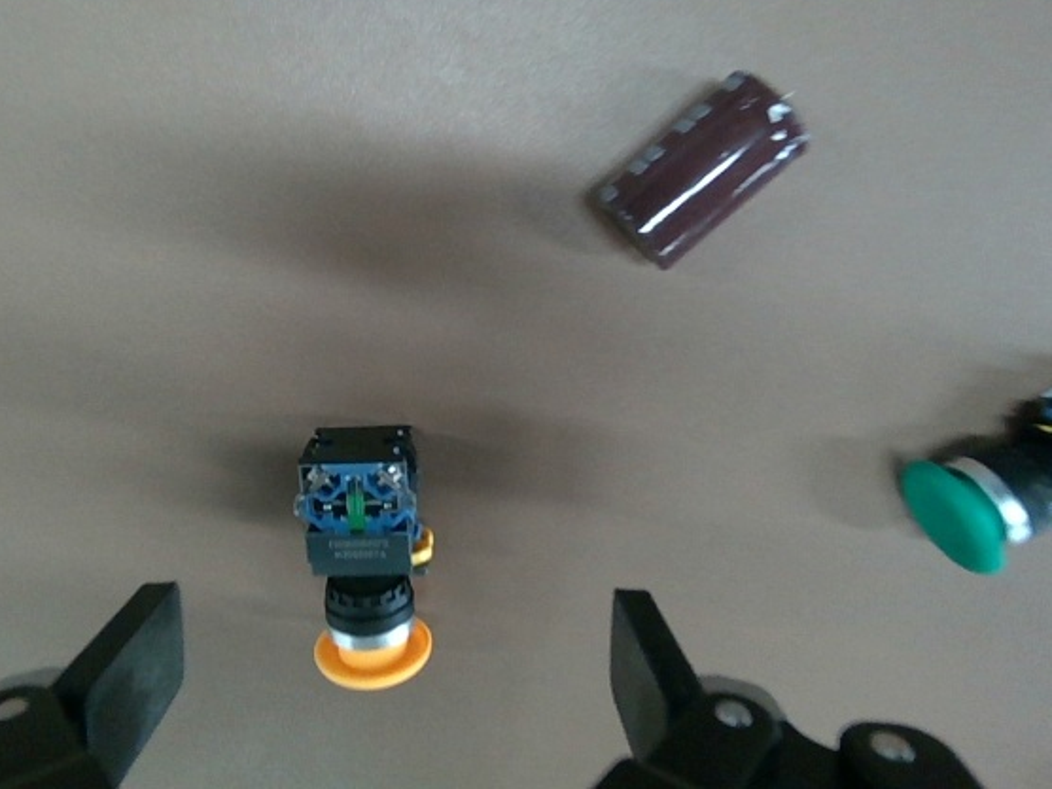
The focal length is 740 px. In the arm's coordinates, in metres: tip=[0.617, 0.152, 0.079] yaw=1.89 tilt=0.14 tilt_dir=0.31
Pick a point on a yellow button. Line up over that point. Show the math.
Yellow button: at (366, 562)
Going straight down, the gripper lands at: (413, 486)
Offset right in the picture ≈ -0.014 m
Offset up in the picture ≈ -0.025 m
Picture right, in the arm's axes = (cos(yaw), sin(yaw)) = (cos(1.89), sin(1.89)) = (-0.314, 0.949)
Picture up, in the arm's axes = (-sin(yaw), cos(yaw)) = (-0.949, -0.314)
Move = offset right × picture right + offset up × picture up = -0.014 × (-0.314, 0.949) + (-0.025) × (-0.949, -0.314) = (0.028, -0.005) m
New position = tip + move = (0.617, 0.152) + (0.028, -0.005) = (0.645, 0.147) m
Distance to move = √(0.028² + (-0.005)²) = 0.028 m
Already lined up (within 0.02 m)? 0.028 ≥ 0.02, so no
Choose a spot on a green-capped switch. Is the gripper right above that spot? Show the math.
Green-capped switch: at (973, 513)
Going straight down, the gripper lands at: (413, 486)
Offset right in the picture ≈ 0.172 m
Offset up in the picture ≈ -0.012 m
Picture right, in the arm's axes = (cos(yaw), sin(yaw)) = (cos(1.89), sin(1.89)) = (-0.314, 0.949)
Picture up, in the arm's axes = (-sin(yaw), cos(yaw)) = (-0.949, -0.314)
Move = offset right × picture right + offset up × picture up = 0.172 × (-0.314, 0.949) + (-0.012) × (-0.949, -0.314) = (-0.043, 0.167) m
New position = tip + move = (0.617, 0.152) + (-0.043, 0.167) = (0.574, 0.319) m
Distance to move = √((-0.043)² + 0.167²) = 0.172 m
Lined up (within 0.02 m)? 0.172 ≥ 0.02, so no
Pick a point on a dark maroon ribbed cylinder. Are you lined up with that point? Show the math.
Dark maroon ribbed cylinder: at (695, 171)
Going straight down, the gripper lands at: (413, 486)
Offset right in the picture ≈ 0.078 m
Offset up in the picture ≈ 0.092 m
Picture right, in the arm's axes = (cos(yaw), sin(yaw)) = (cos(1.89), sin(1.89)) = (-0.314, 0.949)
Picture up, in the arm's axes = (-sin(yaw), cos(yaw)) = (-0.949, -0.314)
Move = offset right × picture right + offset up × picture up = 0.078 × (-0.314, 0.949) + 0.092 × (-0.949, -0.314) = (-0.112, 0.045) m
New position = tip + move = (0.617, 0.152) + (-0.112, 0.045) = (0.505, 0.197) m
Distance to move = √((-0.112)² + 0.045²) = 0.121 m
Lined up (within 0.02 m)? 0.121 ≥ 0.02, so no
